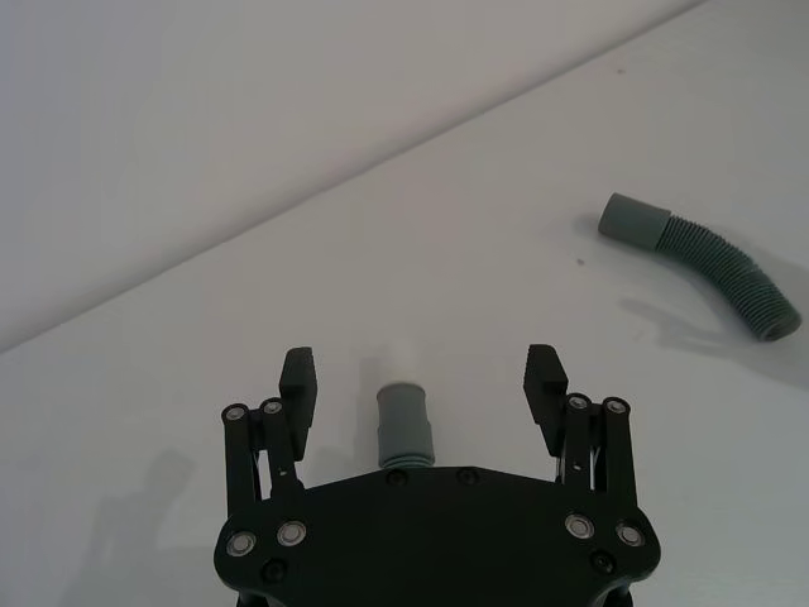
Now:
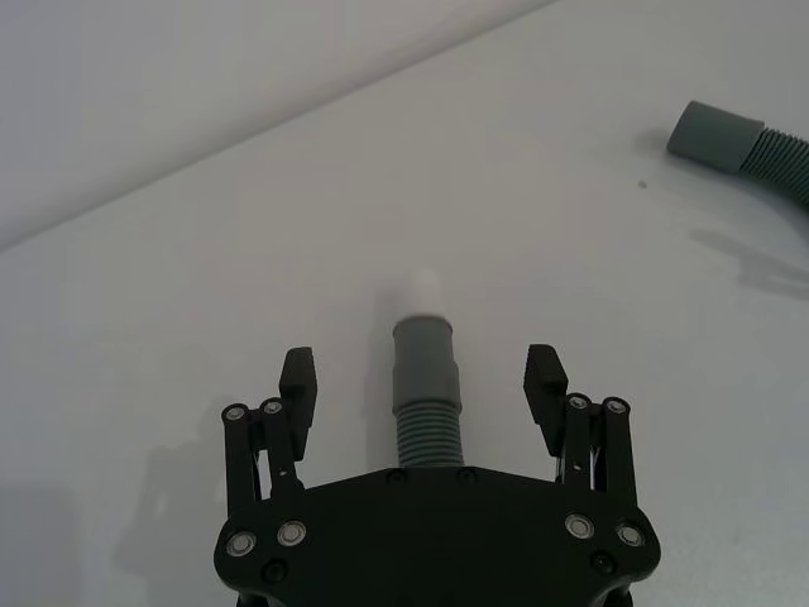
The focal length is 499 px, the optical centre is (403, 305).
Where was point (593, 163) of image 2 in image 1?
[537, 245]
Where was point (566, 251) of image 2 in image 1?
[517, 323]
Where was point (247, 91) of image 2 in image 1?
[243, 196]
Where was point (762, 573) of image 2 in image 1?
[680, 587]
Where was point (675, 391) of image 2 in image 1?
hidden
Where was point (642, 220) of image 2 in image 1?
[579, 293]
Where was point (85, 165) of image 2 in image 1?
[108, 266]
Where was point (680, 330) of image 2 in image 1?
[612, 387]
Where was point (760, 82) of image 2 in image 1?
[673, 169]
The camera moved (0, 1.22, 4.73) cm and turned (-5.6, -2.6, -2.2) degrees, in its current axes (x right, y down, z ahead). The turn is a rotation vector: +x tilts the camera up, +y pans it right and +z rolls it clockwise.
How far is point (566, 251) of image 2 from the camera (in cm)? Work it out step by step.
Same point in image 1: (517, 323)
Lens distortion: small
Corrected for the turn = (517, 323) rotated by (5.6, 2.6, 2.2) degrees = (541, 279)
Parallax in y = 279 - 251 = 28 px
Pixels from centre = 279 - 305 = -26 px
Depth = (focal length * move down - pixels from centre * move ahead) / parallax = (499 * 1.22 - (-26) * 4.73) / 28 = (608.78 - (-122.98)) / 28 = 731.76 / 28 = 26.1 cm
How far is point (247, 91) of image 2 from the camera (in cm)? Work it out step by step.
Same point in image 1: (243, 196)
Lens distortion: small
Corrected for the turn = (243, 196) rotated by (5.6, 2.6, 2.2) degrees = (269, 140)
Parallax in y = 140 - 91 = 49 px
Pixels from centre = 140 - 305 = -165 px
Depth = (focal length * move down - pixels from centre * move ahead) / parallax = (499 * 1.22 - (-165) * 4.73) / 49 = (608.78 - (-780.45)) / 49 = 1389.23 / 49 = 28.4 cm
